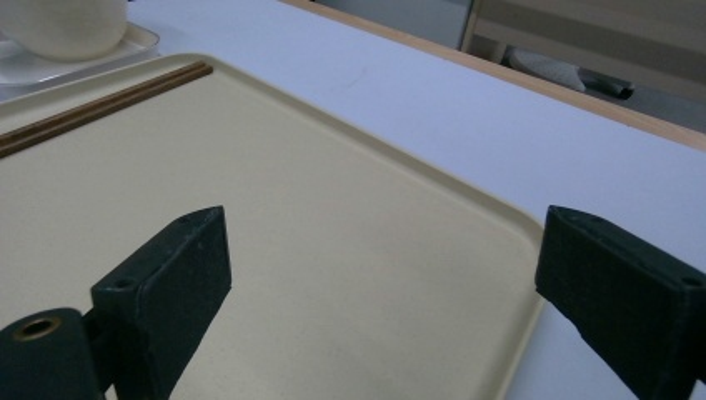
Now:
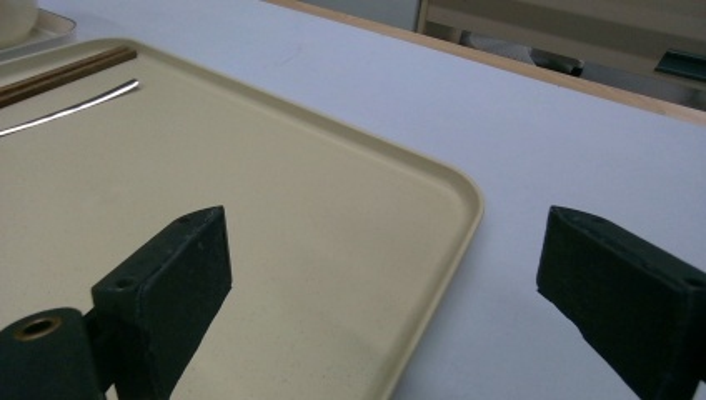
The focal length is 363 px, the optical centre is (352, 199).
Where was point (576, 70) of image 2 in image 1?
[626, 92]
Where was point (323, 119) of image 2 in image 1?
[393, 149]
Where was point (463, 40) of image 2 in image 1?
[508, 54]
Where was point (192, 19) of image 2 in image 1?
[259, 34]
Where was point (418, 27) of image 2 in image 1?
[464, 40]
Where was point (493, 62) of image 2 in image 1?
[553, 93]
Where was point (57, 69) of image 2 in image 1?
[144, 82]
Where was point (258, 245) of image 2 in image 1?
[336, 276]
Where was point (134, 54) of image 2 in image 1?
[210, 69]
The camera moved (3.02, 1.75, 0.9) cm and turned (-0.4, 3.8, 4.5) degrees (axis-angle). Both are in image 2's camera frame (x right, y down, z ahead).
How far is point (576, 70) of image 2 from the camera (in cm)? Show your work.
Same point in image 1: (626, 92)
Lens distortion: small
With the camera's turn undone = (626, 92) rotated by (0.4, -3.8, -4.5) degrees = (582, 75)
Parallax in x = 582 - 576 = 6 px, too small to triangulate
Depth by eye ≈ 178.9 cm
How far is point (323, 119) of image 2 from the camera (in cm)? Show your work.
Same point in image 1: (393, 149)
Lens distortion: small
With the camera's turn undone = (393, 149) rotated by (0.4, -3.8, -4.5) degrees = (365, 145)
Parallax in x = 365 - 323 = 42 px
Pixels from centre = 365 - 352 = 13 px
Depth = (focal length * move right - pixels from centre * move ahead) / parallax = (363 * 3.02 - 13 * 0.9) / 42 = (1096.26 - 11.7) / 42 = 1084.56 / 42 = 25.8 cm
